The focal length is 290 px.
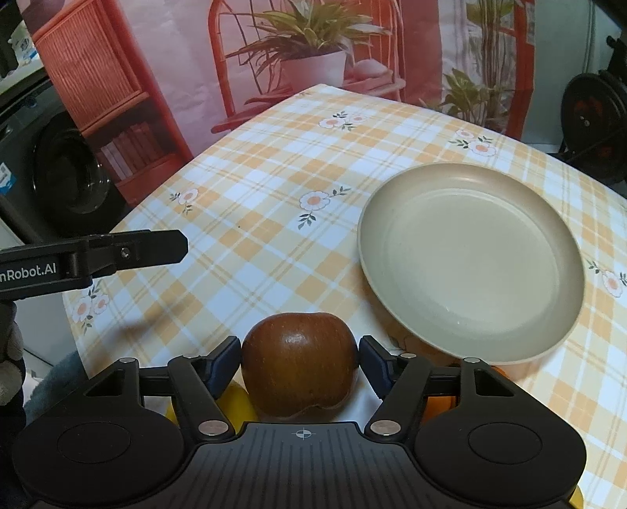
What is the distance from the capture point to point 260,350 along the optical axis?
5.02 inches

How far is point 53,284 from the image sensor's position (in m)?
0.082

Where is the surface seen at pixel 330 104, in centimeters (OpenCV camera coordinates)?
(5.2, -28.4, 43.0)

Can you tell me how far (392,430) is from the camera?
0.183 ft

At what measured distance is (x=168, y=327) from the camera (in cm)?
23.5

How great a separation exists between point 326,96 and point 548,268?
17.74 inches

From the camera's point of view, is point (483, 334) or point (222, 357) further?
point (483, 334)

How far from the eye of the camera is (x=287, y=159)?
1.132 feet

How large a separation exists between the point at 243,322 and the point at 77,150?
1099 millimetres

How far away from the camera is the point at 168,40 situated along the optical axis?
1.248 feet

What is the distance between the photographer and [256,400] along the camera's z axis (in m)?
0.129

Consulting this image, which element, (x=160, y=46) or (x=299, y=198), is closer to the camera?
(x=299, y=198)

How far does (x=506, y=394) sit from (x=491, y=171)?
248 mm

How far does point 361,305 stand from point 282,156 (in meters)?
0.235

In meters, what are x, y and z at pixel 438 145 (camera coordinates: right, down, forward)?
(0.172, -0.160, 0.309)

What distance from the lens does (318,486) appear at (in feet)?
0.136

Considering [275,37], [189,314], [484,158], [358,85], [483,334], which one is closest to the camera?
[483,334]

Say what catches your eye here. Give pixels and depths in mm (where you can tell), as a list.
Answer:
- yellow fruit (235, 403)
- dark front-loading washing machine (66, 172): 794 mm
- round reddish-brown apple (299, 361): 123 mm
- orange-checked floral tablecloth (274, 203): 298 mm
- orange fruit (441, 403)
- shallow beige plate (470, 266): 202 mm
